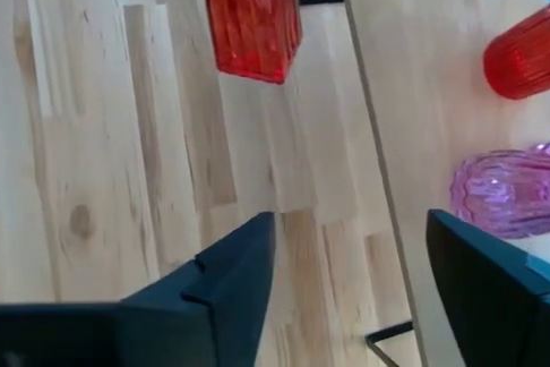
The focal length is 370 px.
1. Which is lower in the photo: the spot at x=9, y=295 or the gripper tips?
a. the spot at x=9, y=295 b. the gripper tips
a
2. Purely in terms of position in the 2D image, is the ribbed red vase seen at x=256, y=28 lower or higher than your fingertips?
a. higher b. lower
a
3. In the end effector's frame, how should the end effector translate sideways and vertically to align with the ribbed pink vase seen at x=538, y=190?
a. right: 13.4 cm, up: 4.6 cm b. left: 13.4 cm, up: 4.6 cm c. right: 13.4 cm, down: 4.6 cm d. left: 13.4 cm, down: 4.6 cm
c
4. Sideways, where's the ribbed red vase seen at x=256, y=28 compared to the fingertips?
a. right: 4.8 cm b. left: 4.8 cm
b
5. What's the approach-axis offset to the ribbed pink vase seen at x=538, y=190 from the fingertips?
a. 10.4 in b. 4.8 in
b
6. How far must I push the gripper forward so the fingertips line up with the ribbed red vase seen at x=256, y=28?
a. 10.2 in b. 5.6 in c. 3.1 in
b
